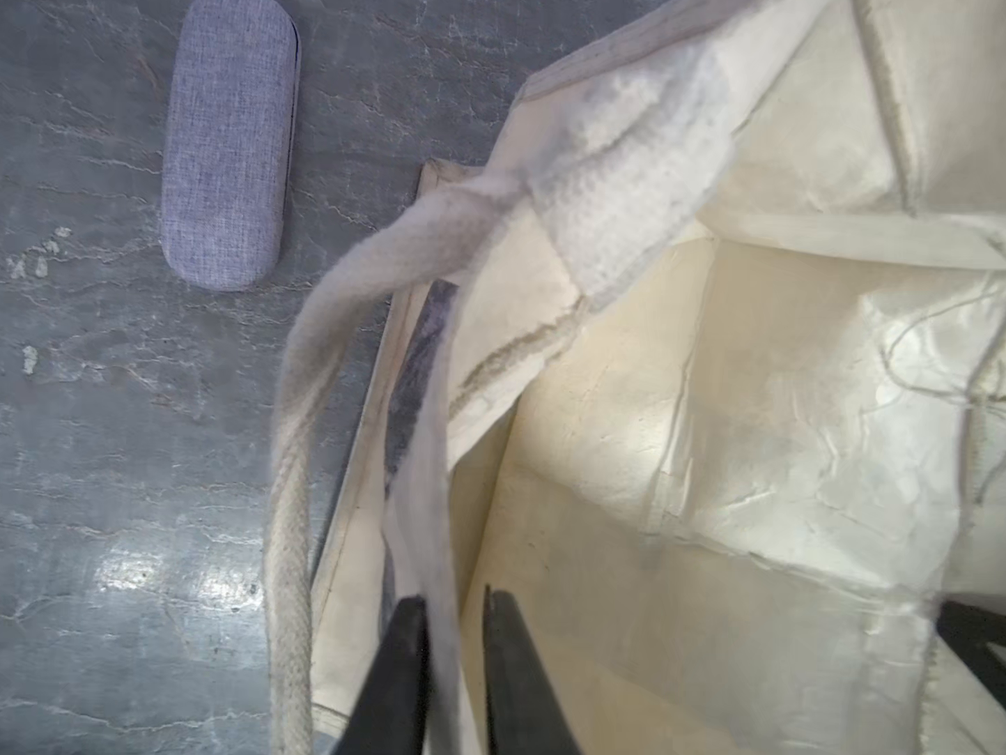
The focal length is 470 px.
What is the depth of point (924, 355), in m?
0.203
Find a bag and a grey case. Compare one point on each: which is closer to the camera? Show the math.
Bag: at (881, 339), depth ≈ 21.5 cm
Grey case: at (236, 66), depth ≈ 25.9 cm
Compare the depths: 21.5 < 25.9
Closer to the camera: bag
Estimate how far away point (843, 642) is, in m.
0.225
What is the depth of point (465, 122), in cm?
34.1
